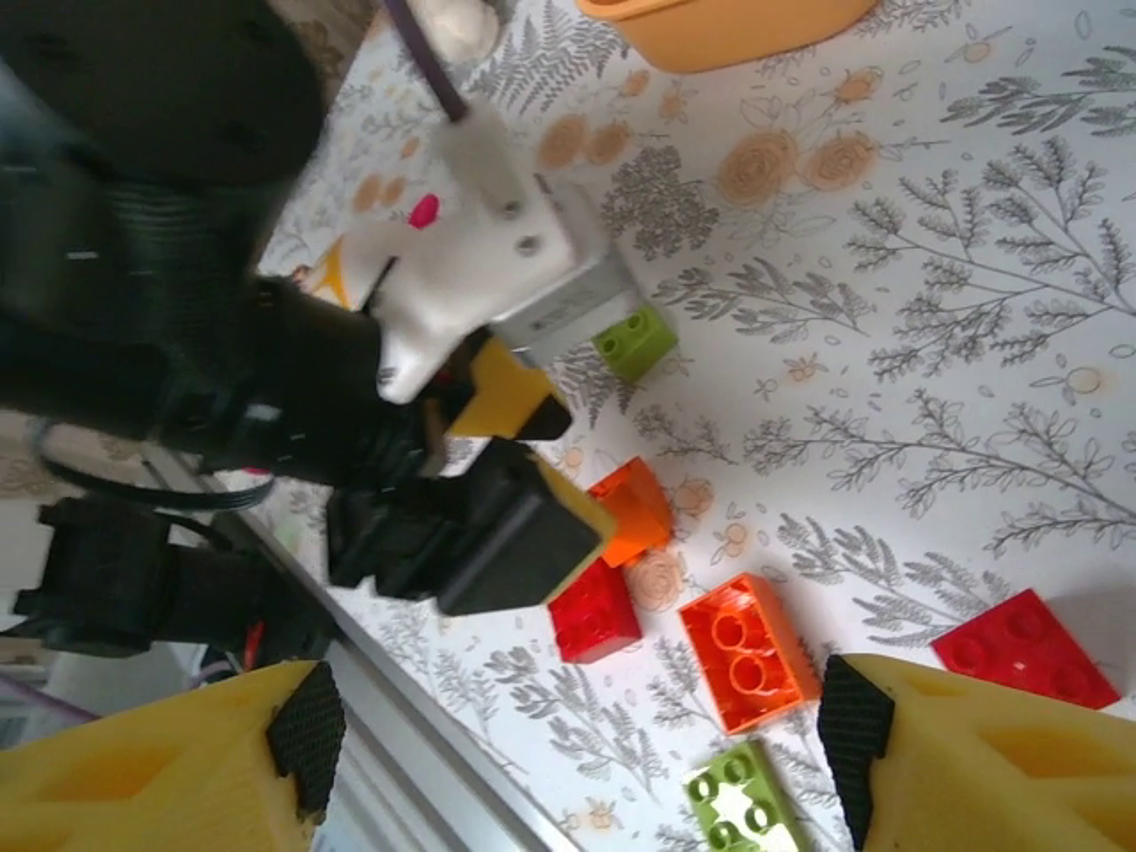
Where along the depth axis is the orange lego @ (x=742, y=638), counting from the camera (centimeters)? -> 24.7 centimeters
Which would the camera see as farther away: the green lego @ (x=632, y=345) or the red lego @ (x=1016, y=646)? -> the green lego
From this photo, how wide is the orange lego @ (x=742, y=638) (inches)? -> 1.4 inches
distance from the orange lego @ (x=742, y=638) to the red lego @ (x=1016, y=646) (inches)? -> 3.4 inches
